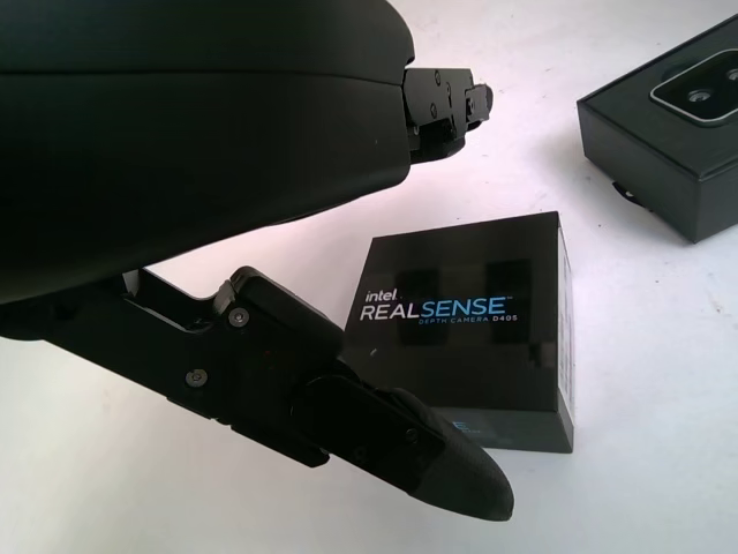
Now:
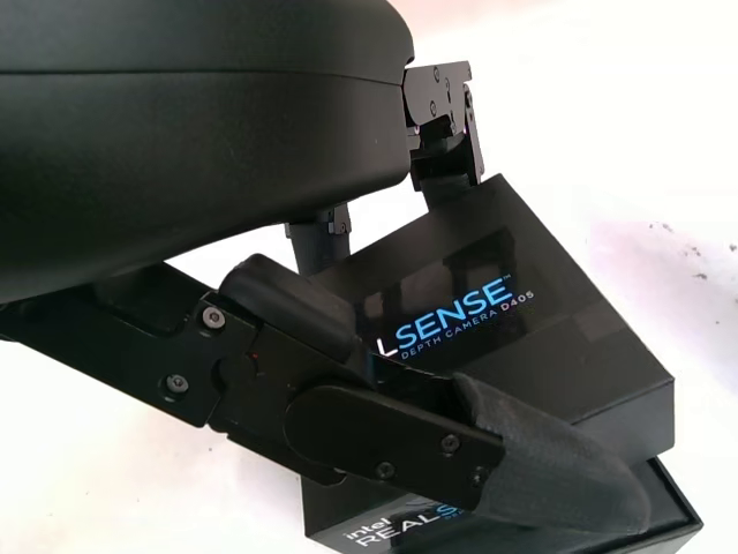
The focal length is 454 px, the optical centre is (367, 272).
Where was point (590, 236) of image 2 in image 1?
out of view
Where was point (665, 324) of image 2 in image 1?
out of view
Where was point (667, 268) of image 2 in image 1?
out of view
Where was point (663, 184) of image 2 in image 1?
out of view
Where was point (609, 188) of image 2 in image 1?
out of view
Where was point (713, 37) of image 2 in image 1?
out of view
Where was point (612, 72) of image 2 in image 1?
out of view
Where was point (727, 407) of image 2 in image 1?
out of view
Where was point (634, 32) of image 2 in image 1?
out of view
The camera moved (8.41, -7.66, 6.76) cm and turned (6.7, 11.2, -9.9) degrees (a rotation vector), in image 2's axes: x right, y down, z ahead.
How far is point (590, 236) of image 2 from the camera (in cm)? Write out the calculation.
Same point in image 1: out of view, so can't triangulate
Estimated depth ≈ 21.8 cm
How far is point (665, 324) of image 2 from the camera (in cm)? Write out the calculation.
Same point in image 1: out of view, so can't triangulate
Estimated depth ≈ 18.6 cm
